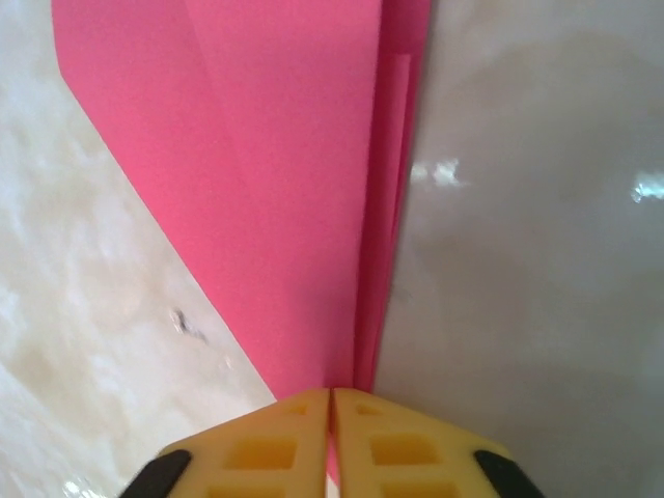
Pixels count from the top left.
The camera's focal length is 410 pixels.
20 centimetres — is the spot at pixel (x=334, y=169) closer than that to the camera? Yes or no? yes
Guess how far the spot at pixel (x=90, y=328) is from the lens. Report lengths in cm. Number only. 12.5
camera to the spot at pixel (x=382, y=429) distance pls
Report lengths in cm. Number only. 7.0
